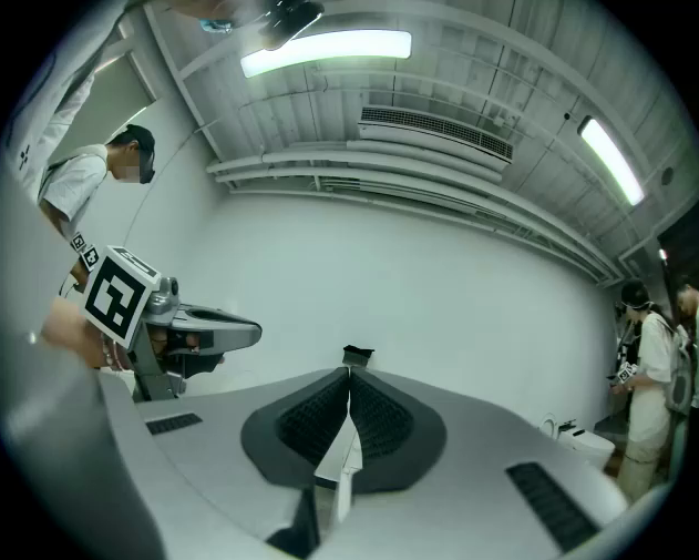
1. Which sits further from the lens, point (454, 174) or point (480, 274)?
point (480, 274)
2. Which sits further from the lens, point (492, 220) or point (480, 160)?
point (492, 220)
3. Which sits further from the lens, point (250, 216) or point (419, 303)?
point (250, 216)
4. How far away does point (283, 134) sit from the point where this was shot? Use m. No need to be exact. Digits only.
1.5
5. Based on this photo, what's the distance between point (454, 174) and point (492, 220)? Use m. No need to be exact. Digits only.
0.8
6. how far is point (283, 134) from point (480, 274) in real life
Use m. No need to be exact. Digits only.
2.5
7. Not the pixel distance, the real one: how far is point (250, 216) from point (480, 160)? Use m. No need to be exact. Digits only.
2.5
